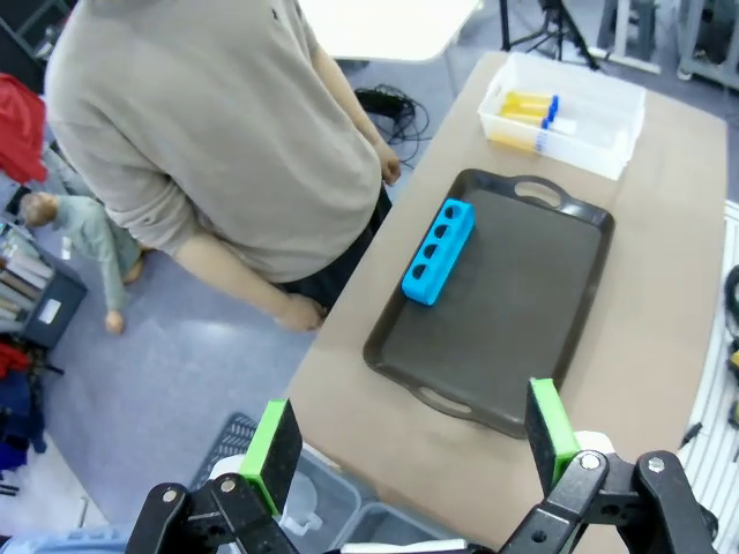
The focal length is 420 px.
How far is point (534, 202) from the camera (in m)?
0.676
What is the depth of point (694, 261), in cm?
55.4
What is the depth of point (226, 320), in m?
1.895
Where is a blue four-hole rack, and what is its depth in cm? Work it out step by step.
Location: (439, 249)
Endpoints: (414, 300), (465, 201)
Apparent size = √((465 − 414)² + (300 − 201)²) = 111 px
Physical size ≈ 17.7 cm
Depth = focal length × physical size / apparent size = 420 × 17.7 / 111 = 67.0 cm
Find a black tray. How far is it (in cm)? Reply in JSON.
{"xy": [520, 313], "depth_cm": 60.8}
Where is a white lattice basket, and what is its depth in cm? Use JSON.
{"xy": [566, 151], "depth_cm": 66.5}
